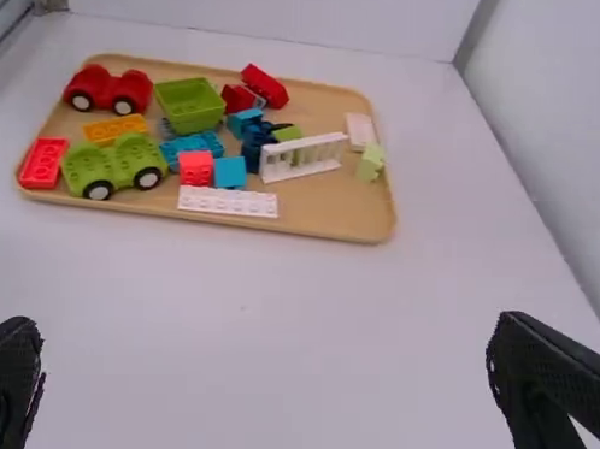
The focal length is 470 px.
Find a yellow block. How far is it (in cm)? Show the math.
Pixel: (101, 133)
Opposite edges: (85, 136), (146, 124)
Apparent size = √((146 − 85)² + (136 − 124)²) = 62 px
Real size ≈ 6.4 cm
Depth = focal length × real size / apparent size = 470 × 6.4 / 62 = 48.5 cm
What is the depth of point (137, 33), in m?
0.711
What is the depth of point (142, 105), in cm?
54.6
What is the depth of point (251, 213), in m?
0.454
